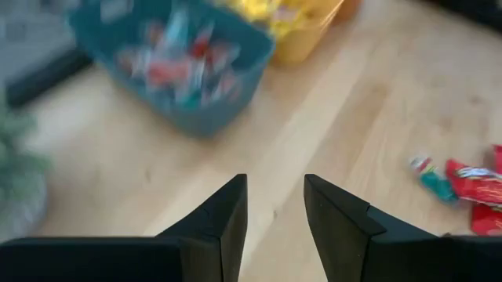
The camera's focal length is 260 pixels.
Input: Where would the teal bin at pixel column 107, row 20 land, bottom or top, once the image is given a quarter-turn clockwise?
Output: top
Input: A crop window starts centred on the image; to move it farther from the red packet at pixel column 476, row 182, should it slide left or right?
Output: left
